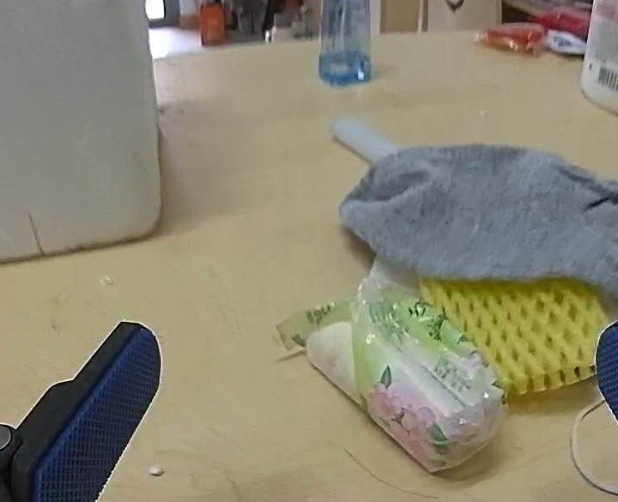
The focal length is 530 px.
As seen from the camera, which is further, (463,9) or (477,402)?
(463,9)

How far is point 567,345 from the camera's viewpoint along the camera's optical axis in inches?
6.72

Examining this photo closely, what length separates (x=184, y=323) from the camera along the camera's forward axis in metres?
0.232

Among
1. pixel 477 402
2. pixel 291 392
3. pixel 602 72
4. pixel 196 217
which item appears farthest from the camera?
pixel 602 72

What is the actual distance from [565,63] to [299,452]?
526 millimetres

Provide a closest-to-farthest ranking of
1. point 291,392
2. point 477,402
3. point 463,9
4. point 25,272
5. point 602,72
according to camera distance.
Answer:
point 477,402 → point 291,392 → point 25,272 → point 602,72 → point 463,9

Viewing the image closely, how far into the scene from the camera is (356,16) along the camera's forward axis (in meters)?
0.422

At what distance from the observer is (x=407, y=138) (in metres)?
0.371

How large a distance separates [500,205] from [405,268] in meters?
0.052

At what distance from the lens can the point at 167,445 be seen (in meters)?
0.181

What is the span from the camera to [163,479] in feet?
0.559

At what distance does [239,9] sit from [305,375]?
3352mm

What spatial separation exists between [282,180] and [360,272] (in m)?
0.098

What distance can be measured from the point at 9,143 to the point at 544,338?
0.822 feet

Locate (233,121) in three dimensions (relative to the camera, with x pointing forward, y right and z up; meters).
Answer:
(0.401, -0.060, 0.099)

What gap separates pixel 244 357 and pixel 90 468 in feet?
0.435

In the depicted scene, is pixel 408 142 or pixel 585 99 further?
pixel 585 99

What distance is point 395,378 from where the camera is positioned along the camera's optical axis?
16.5 centimetres

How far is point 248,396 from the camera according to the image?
0.656ft

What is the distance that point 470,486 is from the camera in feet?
0.535

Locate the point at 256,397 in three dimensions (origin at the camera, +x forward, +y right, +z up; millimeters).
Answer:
(200, -21, -57)

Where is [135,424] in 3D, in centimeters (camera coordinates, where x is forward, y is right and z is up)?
(10.3, -3.7, -3.7)
